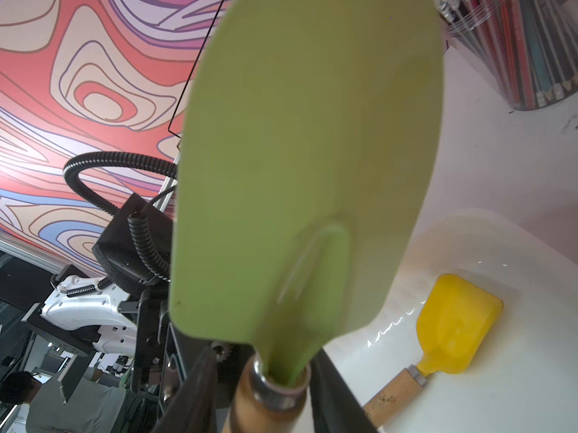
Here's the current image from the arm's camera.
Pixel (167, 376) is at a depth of 14.0 centimeters.
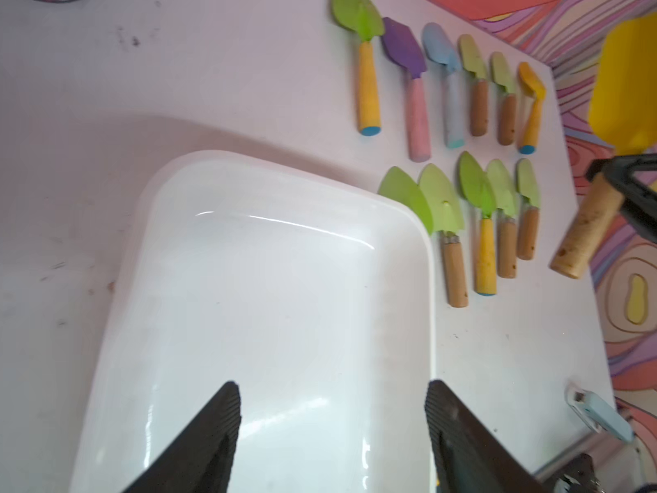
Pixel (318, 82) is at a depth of 31.9 centimeters.
